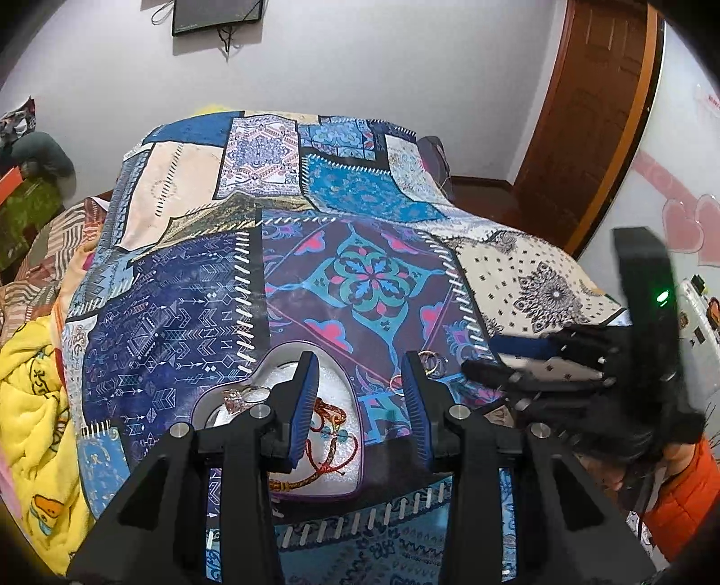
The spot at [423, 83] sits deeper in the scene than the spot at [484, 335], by 950 millimetres.
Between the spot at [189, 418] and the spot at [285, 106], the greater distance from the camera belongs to the spot at [285, 106].
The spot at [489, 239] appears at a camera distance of 370 millimetres.
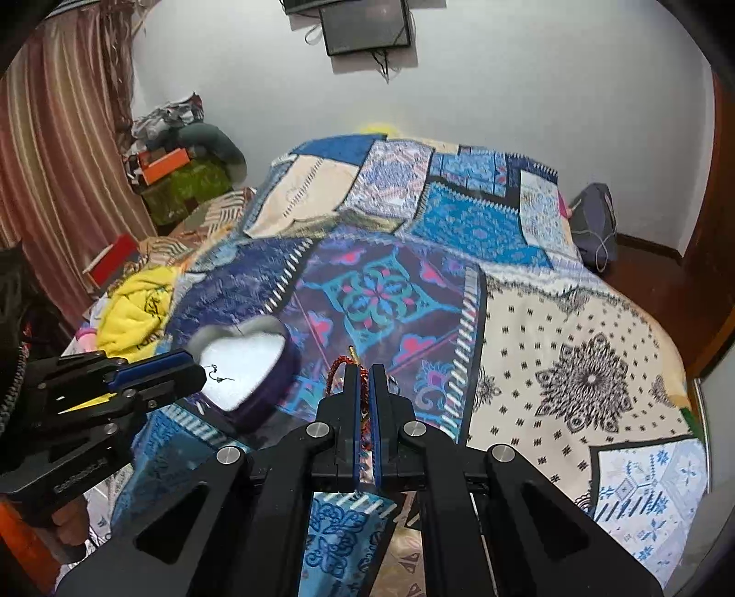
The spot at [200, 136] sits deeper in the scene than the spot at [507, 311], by 986 millimetres.
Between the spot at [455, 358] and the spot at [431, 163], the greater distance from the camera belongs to the spot at [431, 163].
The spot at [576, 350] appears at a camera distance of 202 millimetres.
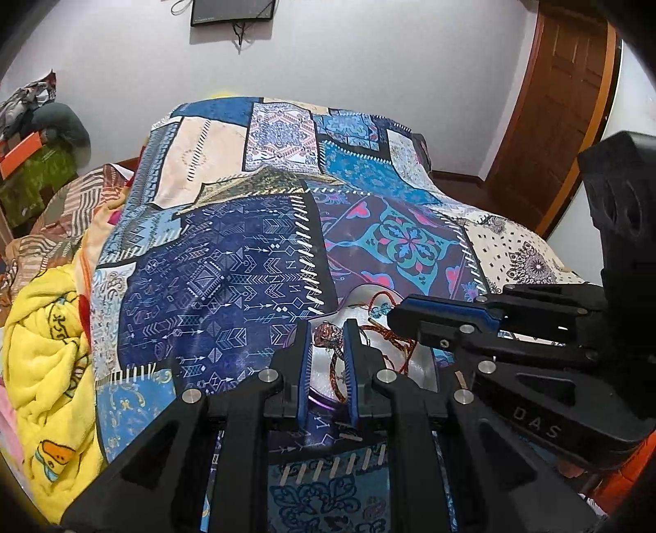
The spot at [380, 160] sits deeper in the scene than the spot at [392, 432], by 581 millimetres.
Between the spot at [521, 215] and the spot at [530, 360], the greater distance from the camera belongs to the spot at [521, 215].
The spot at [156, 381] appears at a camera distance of 145 millimetres.
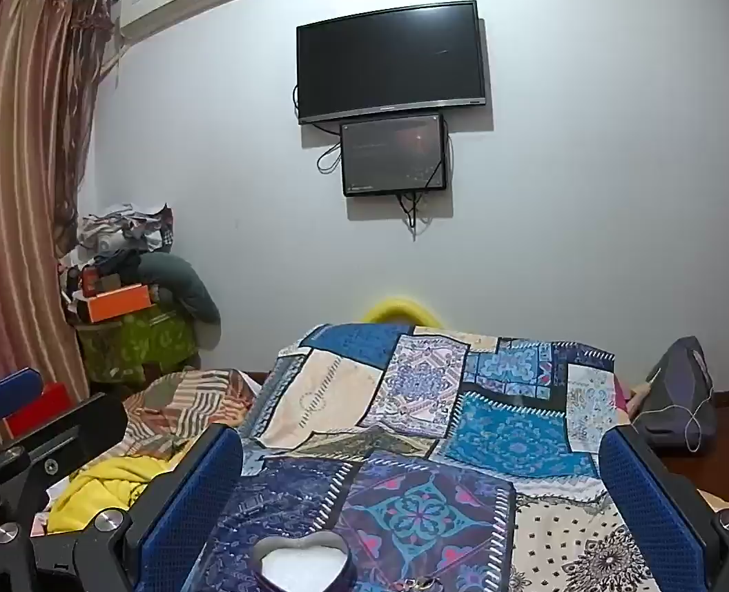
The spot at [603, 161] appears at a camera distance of 1375 millimetres.
